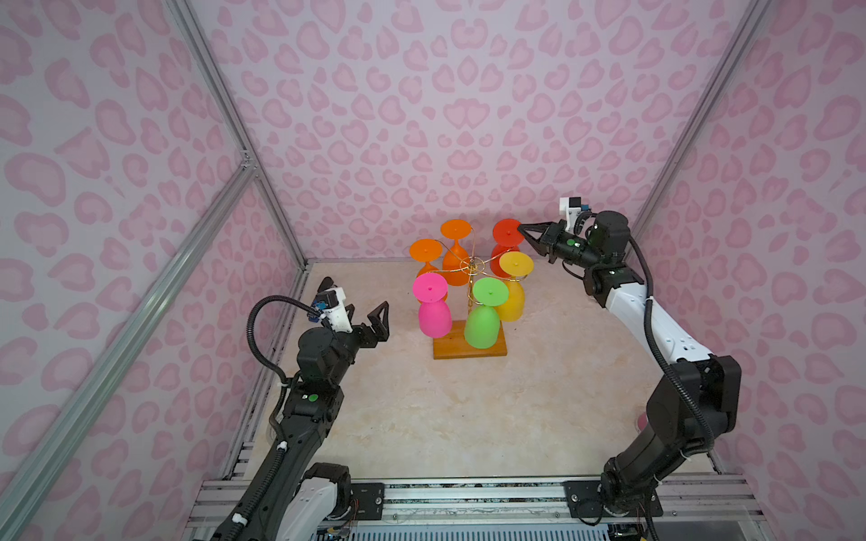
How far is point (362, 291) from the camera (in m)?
1.14
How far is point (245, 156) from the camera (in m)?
0.91
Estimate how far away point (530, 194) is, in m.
1.07
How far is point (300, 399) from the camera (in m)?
0.57
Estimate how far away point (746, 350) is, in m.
0.78
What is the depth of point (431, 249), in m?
0.78
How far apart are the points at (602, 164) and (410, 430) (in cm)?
91.7
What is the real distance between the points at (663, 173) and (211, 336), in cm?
130.9
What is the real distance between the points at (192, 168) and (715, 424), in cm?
108.3
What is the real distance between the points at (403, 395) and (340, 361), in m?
0.32
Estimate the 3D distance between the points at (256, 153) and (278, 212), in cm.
18.8
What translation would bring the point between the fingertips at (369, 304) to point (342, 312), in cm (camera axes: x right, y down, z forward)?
-2.9, 1.1, -10.6
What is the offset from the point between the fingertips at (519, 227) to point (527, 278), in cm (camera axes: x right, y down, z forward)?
0.6, 11.9, -5.1
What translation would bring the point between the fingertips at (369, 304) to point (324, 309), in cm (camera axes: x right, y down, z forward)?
-5.4, 0.2, -13.1
